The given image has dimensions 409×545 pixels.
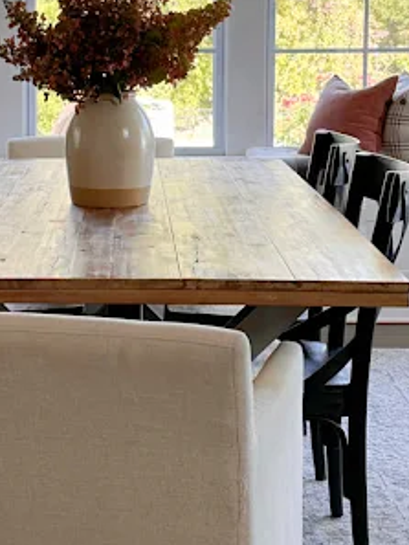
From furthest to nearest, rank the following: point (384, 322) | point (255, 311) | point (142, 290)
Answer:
point (384, 322) → point (255, 311) → point (142, 290)

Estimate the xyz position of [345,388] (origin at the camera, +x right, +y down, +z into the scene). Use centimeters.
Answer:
(31, 25, 258)

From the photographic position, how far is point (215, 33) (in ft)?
17.3

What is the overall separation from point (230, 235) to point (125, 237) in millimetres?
228

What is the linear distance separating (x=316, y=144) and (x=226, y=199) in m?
0.73

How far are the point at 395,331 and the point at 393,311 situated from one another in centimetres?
13

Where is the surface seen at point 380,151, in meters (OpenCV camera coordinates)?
(0.76, -0.52, 4.96)

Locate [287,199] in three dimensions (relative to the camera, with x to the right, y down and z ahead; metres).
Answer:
(0.21, -0.19, 2.98)

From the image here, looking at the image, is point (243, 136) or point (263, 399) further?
point (243, 136)

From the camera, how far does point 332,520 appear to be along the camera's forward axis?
303 cm

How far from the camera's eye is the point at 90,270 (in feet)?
6.86

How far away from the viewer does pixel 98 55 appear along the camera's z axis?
2531 mm

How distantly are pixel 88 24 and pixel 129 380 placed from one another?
4.14ft

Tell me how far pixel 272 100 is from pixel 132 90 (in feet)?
8.85

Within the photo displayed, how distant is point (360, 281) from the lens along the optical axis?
2.06 meters

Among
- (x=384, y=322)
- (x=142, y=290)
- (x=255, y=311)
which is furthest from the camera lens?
(x=384, y=322)

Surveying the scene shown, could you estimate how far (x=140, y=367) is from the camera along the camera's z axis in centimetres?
145

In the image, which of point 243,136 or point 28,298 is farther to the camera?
point 243,136

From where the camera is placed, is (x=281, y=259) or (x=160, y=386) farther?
(x=281, y=259)

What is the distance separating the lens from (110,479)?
1533mm

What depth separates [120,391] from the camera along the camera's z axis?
4.82 feet

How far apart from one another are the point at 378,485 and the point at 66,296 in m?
1.54

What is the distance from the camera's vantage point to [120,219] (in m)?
2.61
